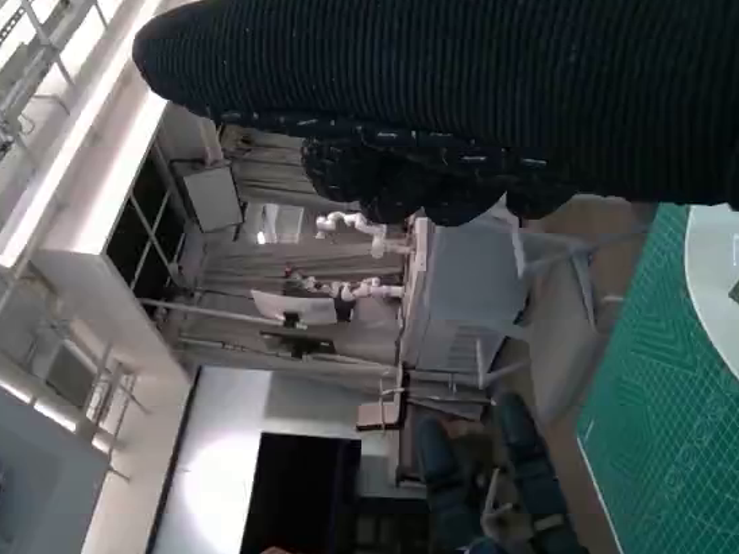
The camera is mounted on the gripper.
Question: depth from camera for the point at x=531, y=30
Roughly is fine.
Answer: 7cm

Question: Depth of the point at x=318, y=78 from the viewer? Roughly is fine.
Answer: 8cm

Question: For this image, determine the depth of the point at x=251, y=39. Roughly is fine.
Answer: 8cm

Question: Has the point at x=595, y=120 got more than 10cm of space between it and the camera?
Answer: no

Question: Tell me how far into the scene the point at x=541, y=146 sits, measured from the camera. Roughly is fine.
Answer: 7cm

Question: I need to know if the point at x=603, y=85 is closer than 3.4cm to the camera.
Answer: no

